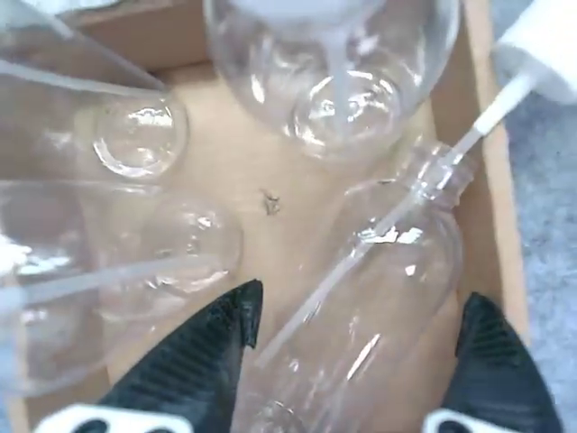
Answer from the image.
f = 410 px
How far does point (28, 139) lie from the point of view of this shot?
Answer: Point (28, 139) sits about 0.139 metres away.
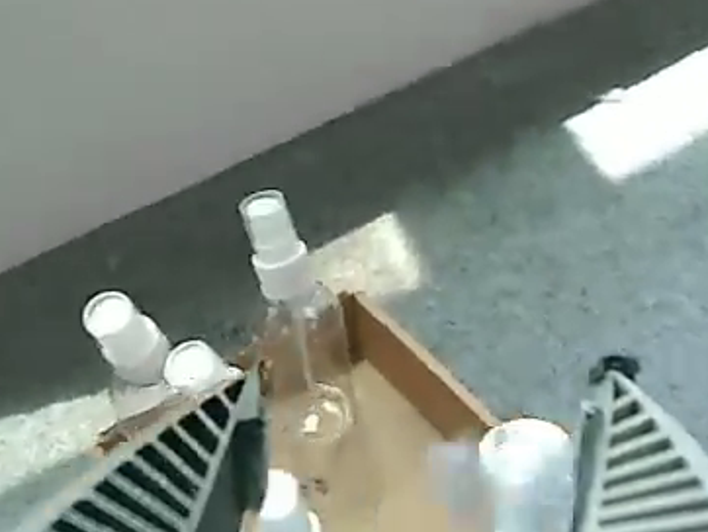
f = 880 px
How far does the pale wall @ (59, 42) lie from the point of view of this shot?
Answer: The pale wall @ (59, 42) sits about 0.460 metres away.
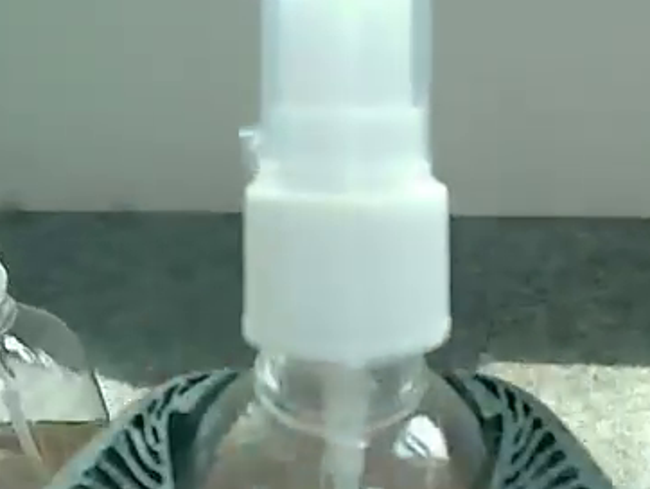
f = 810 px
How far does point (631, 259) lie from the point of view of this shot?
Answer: Point (631, 259) sits about 0.342 metres away.
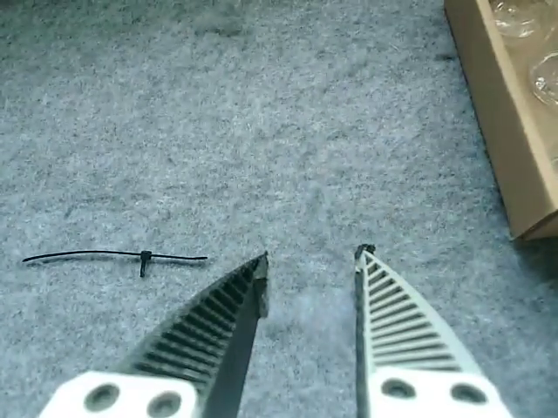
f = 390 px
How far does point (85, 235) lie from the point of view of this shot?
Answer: Point (85, 235) sits about 0.226 metres away.
